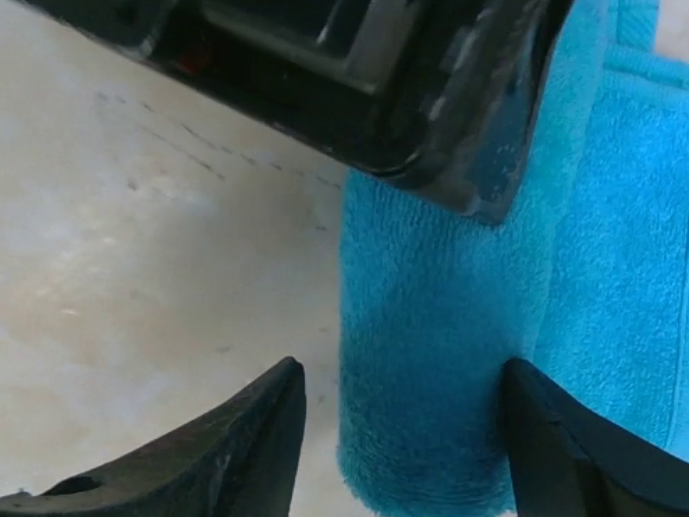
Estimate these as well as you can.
Which is closer to the camera if you compare the surface at column 223, row 223 and the surface at column 592, row 420?
Answer: The surface at column 592, row 420.
Tell me how far it is between the surface at column 485, row 482 and the surface at column 169, row 113.
Answer: 12.0 cm.
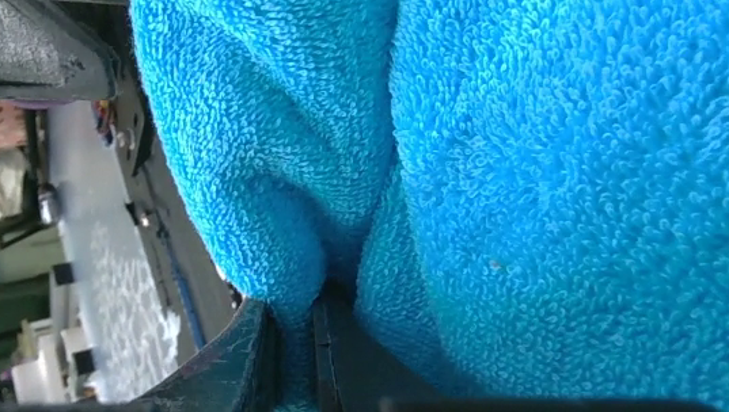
Which is closer to the camera if you compare the surface at column 382, row 369 and the surface at column 346, row 183?
Answer: The surface at column 382, row 369.
Tell me how far it is between the surface at column 372, row 148 and the surface at column 224, row 48.
Answer: 3.4 cm.
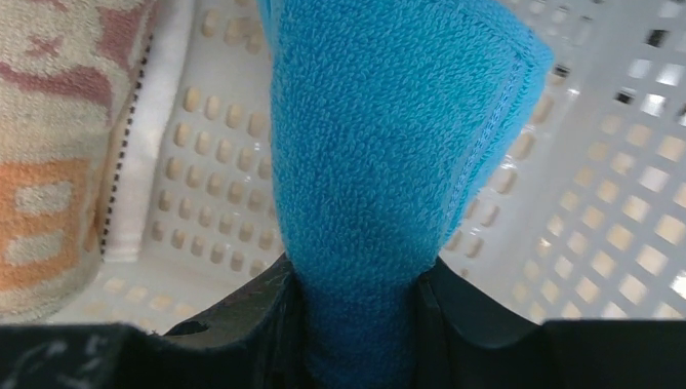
Which is closer to the camera if you compare the surface at column 137, row 277 and the surface at column 322, row 301?
Answer: The surface at column 322, row 301.
Tell me how far it is between the surface at column 429, row 225 and the surface at column 436, row 321.
Answer: 2.4 cm.
